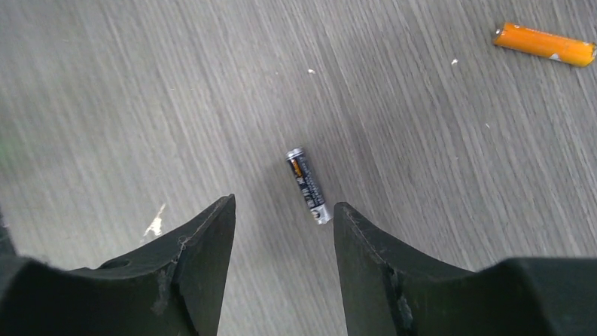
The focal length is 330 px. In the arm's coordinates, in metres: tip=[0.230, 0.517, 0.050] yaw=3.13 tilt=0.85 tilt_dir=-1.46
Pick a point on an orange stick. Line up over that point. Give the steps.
Orange stick: pixel (544, 44)
Where the gripper would land: (291, 197)
Error right in the picture ≈ 0.119 m
Error up in the picture ≈ 0.075 m
Picture right, in the arm's axes = (cos(yaw), sin(yaw)) = (cos(3.13), sin(3.13)) = (-1.000, 0.012)
Picture up, in the arm's axes = (-sin(yaw), cos(yaw)) = (-0.012, -1.000)
Move = error right × picture right + error up × picture up = 0.119 × (-1.000, 0.012) + 0.075 × (-0.012, -1.000) = (-0.120, -0.074) m
Goal = tip + move = (0.230, 0.517) + (-0.120, -0.074) = (0.110, 0.443) m
Distance to move = √((-0.120)² + (-0.074)²) = 0.141 m
Lined up before moving (within 0.02 m)? 0.141 ≥ 0.02, so no
